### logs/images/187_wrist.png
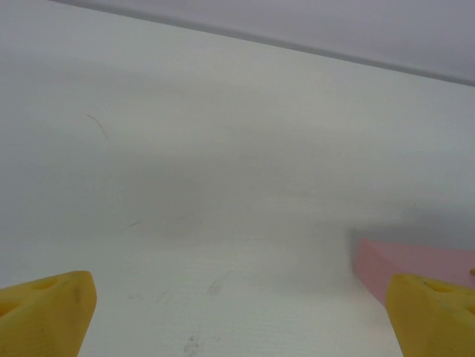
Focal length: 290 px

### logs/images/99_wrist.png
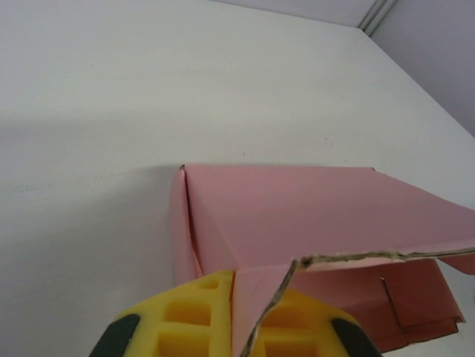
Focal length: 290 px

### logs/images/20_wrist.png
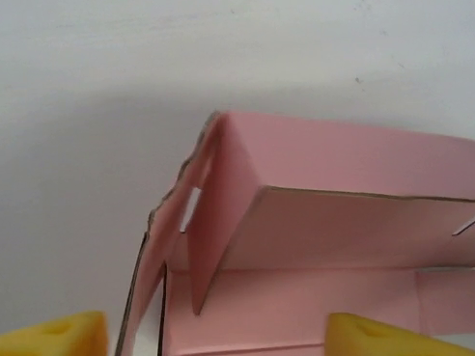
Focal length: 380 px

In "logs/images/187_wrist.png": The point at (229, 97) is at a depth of 0.400 metres.
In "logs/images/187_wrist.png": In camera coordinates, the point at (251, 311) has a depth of 0.273 metres.
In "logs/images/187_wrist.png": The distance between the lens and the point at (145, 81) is 0.381 metres.
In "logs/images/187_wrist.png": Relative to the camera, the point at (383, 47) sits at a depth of 0.511 metres.
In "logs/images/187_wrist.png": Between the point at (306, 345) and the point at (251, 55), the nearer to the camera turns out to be the point at (306, 345).
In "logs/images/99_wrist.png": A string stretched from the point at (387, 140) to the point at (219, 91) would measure 0.219 metres.
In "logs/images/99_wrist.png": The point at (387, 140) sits 0.359 metres from the camera.
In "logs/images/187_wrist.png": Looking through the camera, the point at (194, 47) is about 0.434 metres away.
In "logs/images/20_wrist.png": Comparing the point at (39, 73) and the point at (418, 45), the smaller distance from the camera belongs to the point at (39, 73).
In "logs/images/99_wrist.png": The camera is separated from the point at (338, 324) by 0.061 metres.
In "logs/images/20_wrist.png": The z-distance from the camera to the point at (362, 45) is 0.277 metres.
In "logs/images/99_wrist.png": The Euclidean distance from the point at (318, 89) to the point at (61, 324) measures 0.353 metres.
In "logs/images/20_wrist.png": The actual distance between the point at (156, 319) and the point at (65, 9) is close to 0.174 metres.
